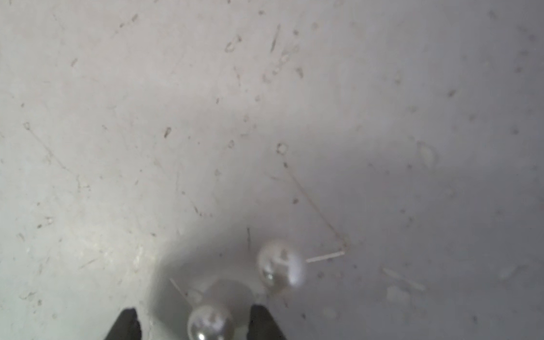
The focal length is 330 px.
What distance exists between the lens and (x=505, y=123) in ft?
0.325

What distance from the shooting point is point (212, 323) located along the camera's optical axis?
0.333ft

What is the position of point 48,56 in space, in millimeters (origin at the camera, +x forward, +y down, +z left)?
(93, -36, 74)

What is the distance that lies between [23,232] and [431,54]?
138 mm

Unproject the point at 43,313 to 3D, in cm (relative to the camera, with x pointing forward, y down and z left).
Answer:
(10.4, 4.9, 8.1)

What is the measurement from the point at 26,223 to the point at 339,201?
0.343 feet

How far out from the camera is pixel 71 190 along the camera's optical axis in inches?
3.89

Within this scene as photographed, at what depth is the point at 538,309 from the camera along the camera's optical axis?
10.5 centimetres

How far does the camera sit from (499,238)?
103 millimetres

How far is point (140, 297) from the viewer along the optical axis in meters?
0.104

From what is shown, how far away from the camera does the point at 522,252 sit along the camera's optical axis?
10.3 cm

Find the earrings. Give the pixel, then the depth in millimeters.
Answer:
(210, 330), 101 millimeters

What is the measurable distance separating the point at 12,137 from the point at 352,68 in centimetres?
11.3

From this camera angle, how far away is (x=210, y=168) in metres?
0.099

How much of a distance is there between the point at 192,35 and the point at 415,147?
6.9 centimetres
